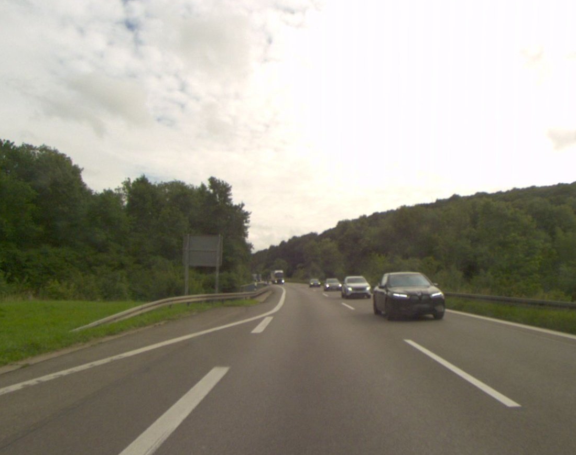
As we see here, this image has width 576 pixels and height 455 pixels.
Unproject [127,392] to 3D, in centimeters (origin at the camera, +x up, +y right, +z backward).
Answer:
(-255, -246, -723)

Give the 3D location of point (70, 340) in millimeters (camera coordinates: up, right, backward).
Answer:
(-2862, -5427, -12046)

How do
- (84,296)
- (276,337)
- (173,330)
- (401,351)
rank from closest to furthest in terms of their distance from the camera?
(401,351), (276,337), (173,330), (84,296)

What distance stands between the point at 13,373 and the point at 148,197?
6006 centimetres

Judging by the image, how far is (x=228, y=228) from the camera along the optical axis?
247 feet

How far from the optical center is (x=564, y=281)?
243ft

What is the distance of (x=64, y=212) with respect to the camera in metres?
58.6

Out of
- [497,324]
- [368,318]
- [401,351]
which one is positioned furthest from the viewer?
[368,318]

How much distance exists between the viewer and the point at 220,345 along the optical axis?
39.6ft

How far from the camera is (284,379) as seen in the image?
25.5 ft

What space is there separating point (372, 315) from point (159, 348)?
1008cm

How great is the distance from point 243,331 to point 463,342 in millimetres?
6987

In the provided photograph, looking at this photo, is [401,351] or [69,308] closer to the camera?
[401,351]

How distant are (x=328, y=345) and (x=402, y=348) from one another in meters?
1.98

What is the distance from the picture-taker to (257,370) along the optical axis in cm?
861

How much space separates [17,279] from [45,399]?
45529 mm

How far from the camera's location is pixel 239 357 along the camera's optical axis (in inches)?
393

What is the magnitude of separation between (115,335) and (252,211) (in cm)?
6103

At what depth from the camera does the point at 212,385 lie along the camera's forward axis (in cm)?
749

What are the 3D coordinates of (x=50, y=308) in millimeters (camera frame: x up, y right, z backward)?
(-3505, -10049, -20597)

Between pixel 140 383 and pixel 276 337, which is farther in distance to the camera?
pixel 276 337

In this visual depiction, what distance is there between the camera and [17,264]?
47633 mm

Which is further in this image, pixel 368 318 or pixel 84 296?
pixel 84 296
